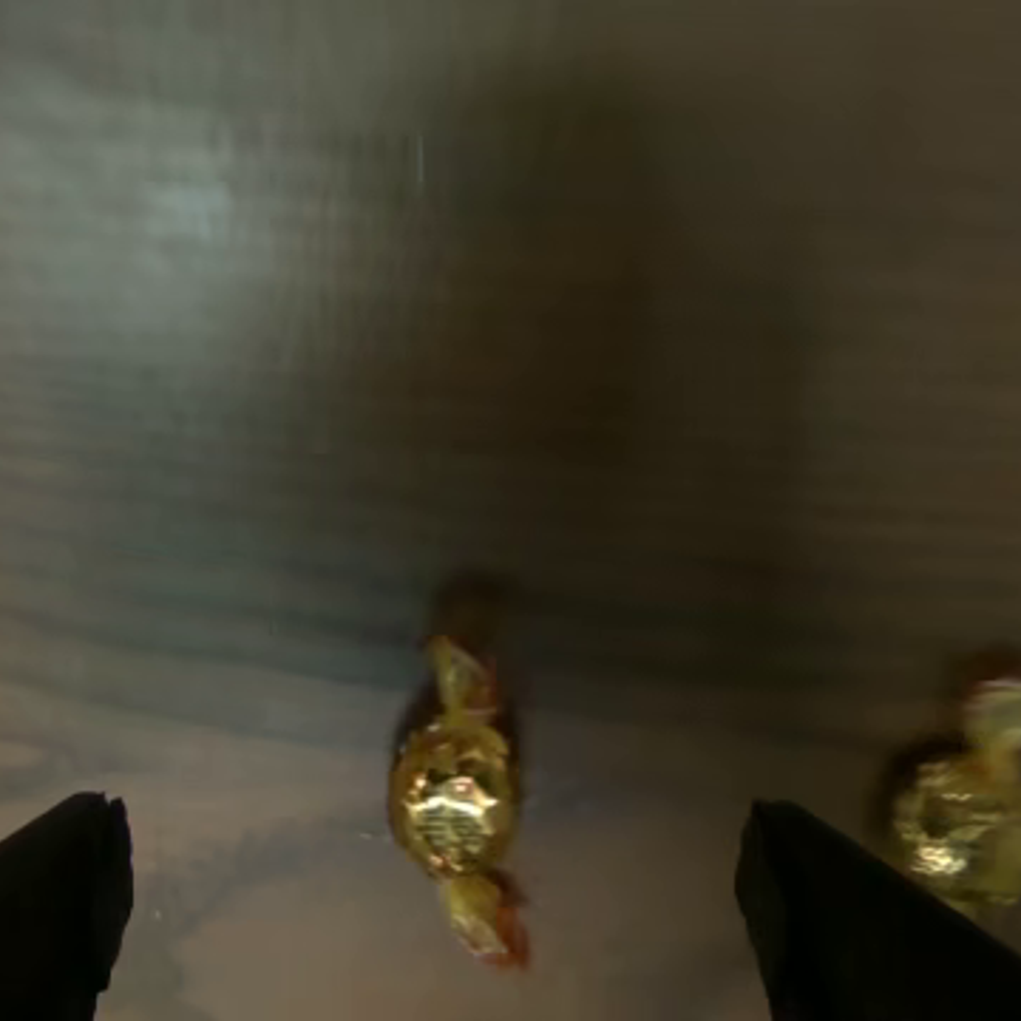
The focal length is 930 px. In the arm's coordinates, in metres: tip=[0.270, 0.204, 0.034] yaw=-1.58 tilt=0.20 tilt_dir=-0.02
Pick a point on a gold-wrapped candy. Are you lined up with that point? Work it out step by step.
Gold-wrapped candy: pixel (452, 787)
Where the gripper would land: (452, 636)
Offset right in the picture ~ 0.001 m
Offset up in the picture ~ -0.019 m
Picture right, in the arm's axes = (cos(yaw), sin(yaw)) = (cos(-1.58), sin(-1.58)) = (-0.009, -1.000)
Picture up, in the arm's axes = (-sin(yaw), cos(yaw)) = (1.000, -0.009)
Move = offset right * picture right + offset up * picture up = 0.001 * (-0.009, -1.000) + (-0.019) * (1.000, -0.009) = (-0.019, -0.001) m
Goal = tip + move = (0.270, 0.204) + (-0.019, -0.001) = (0.251, 0.203) m
Distance to move = sqrt((-0.019)**2 + (-0.001)**2) = 0.019 m
Lined up (within 0.02 m)? 0.019 < 0.02, so yes
